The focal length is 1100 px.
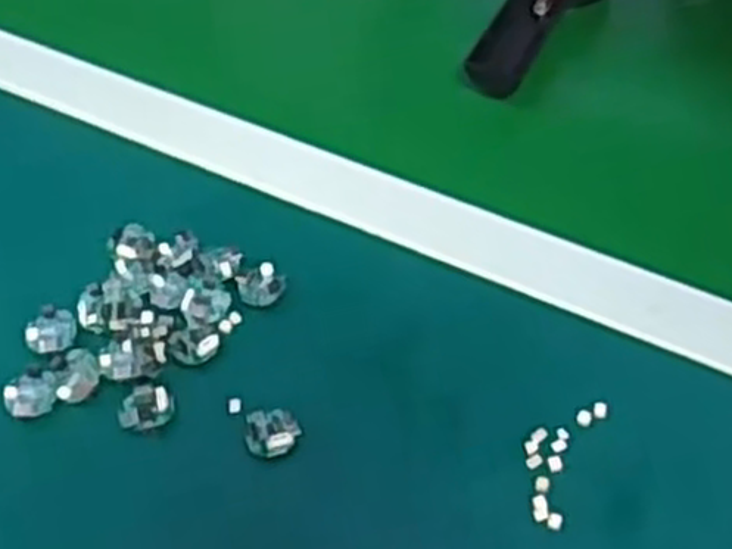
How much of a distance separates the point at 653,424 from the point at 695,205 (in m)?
1.033

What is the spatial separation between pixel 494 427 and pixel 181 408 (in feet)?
0.471

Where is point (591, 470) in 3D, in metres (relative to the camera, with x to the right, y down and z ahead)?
(0.099, 0.085, 0.485)

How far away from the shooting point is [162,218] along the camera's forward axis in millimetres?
592

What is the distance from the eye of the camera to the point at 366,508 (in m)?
0.484

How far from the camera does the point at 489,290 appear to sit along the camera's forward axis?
554 mm

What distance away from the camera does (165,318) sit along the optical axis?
0.539 metres

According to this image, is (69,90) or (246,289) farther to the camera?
(69,90)

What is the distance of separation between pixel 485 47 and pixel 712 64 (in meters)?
0.787

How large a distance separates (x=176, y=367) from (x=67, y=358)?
0.170 feet

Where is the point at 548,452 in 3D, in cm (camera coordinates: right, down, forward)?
(8.1, 7.8, 49.2)

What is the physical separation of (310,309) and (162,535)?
12.6 cm

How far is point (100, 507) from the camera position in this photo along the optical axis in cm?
49.9

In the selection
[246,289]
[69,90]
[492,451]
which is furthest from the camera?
[69,90]

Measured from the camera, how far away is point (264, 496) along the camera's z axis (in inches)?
19.36

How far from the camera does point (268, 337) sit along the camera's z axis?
53.8cm

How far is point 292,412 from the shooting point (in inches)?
20.09

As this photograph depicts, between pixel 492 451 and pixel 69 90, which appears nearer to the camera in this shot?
pixel 492 451

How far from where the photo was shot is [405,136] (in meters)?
1.794

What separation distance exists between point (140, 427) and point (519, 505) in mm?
172

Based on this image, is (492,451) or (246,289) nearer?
(492,451)

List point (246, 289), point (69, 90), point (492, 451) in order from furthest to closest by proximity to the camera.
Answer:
1. point (69, 90)
2. point (246, 289)
3. point (492, 451)

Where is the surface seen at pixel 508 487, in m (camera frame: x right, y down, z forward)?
(0.063, 0.092, 0.485)
